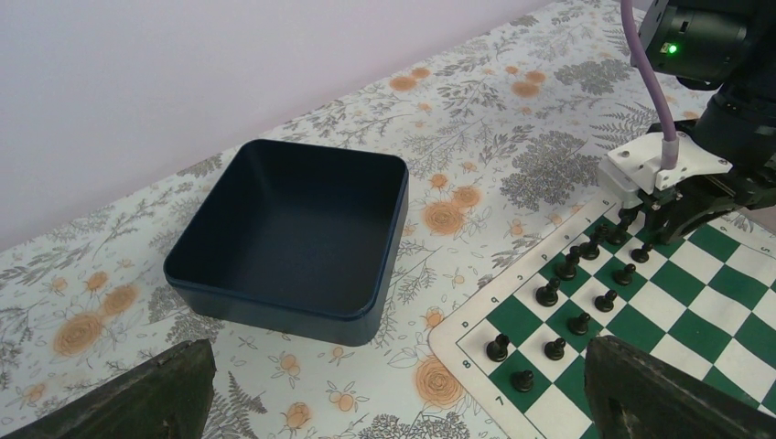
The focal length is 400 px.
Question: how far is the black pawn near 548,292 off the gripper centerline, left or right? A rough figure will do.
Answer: Estimate: 0.14 m right.

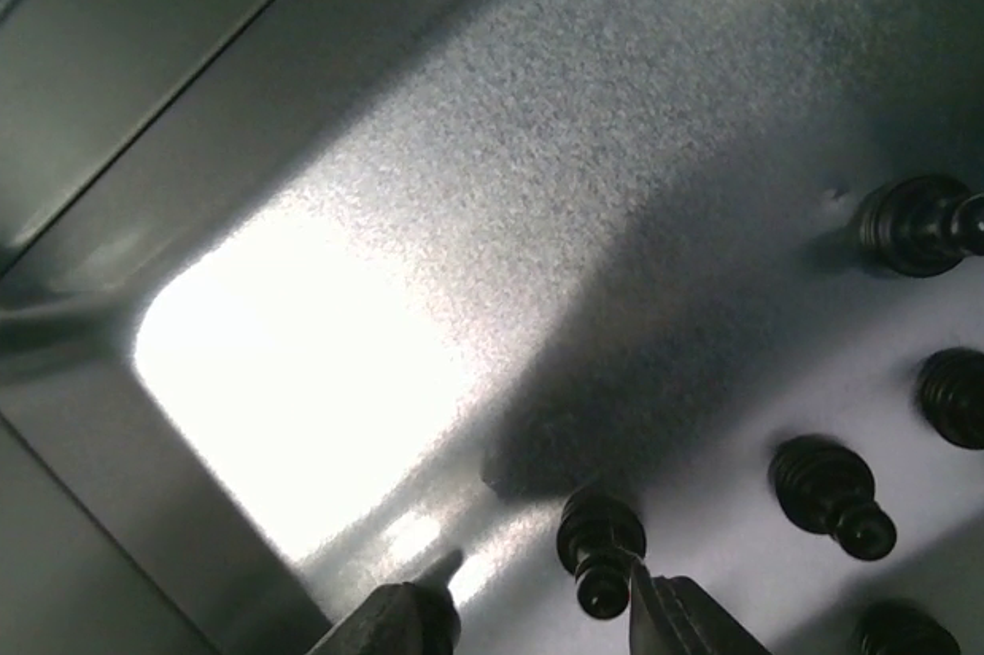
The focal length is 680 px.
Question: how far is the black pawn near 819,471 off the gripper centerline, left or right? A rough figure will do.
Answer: Estimate: 0.05 m right.

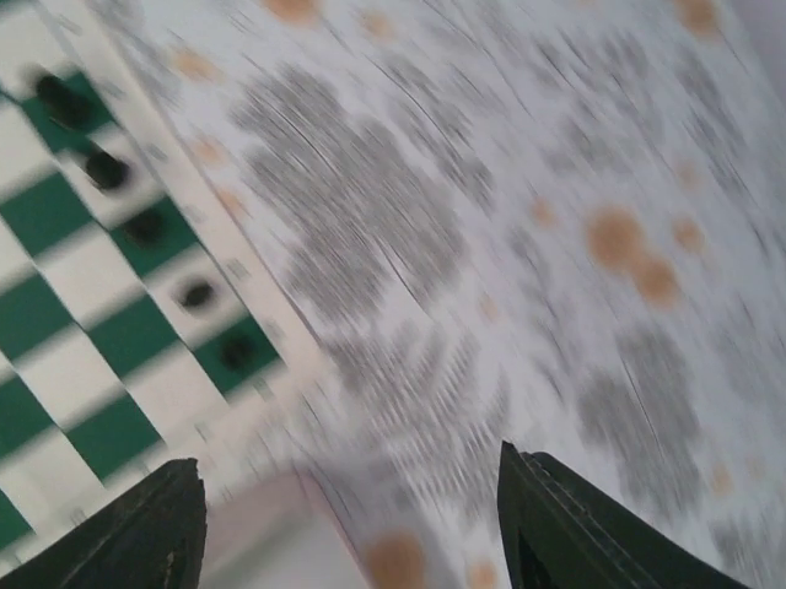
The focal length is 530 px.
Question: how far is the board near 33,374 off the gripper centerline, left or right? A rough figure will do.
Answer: Estimate: 0.16 m left.

